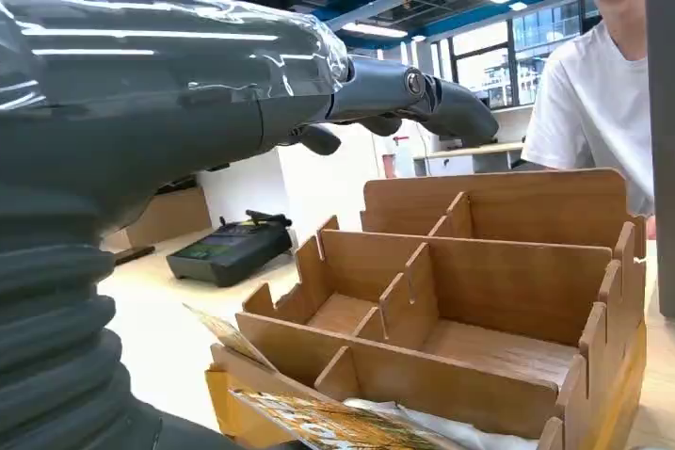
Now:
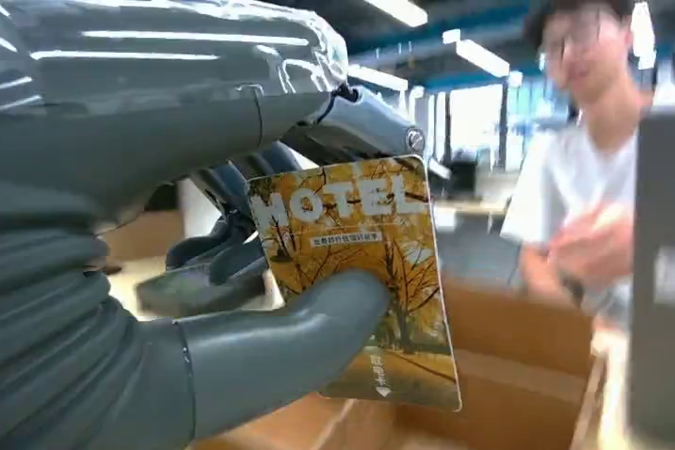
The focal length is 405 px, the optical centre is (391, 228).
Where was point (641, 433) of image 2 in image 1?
[674, 325]
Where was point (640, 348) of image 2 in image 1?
[666, 238]
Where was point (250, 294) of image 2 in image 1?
[278, 249]
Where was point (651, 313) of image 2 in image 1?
out of view
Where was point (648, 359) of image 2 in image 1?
out of view
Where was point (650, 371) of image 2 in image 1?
out of view
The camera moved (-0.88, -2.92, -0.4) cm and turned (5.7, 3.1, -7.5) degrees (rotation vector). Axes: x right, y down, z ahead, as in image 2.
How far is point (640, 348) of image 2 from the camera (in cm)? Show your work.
Same point in image 1: (666, 238)
Lens distortion: small
With the camera's turn undone = (666, 238) rotated by (-5.7, -3.1, 7.5) degrees = (632, 311)
Disparity in y = 311 - 348 = -37 px
Pixels from centre = 311 - 228 = 83 px
Depth = (focal length * move down - pixels from centre * move ahead) / disparity = (405 * (-2.92) - 83 * (-0.4)) / (-37) = (-1182.6 - (-33.2)) / (-37) = -1149.4 / (-37) = 31.1 cm
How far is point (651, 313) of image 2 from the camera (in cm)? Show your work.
Same point in image 1: out of view, so can't triangulate
Depth by eye ~ 28.8 cm
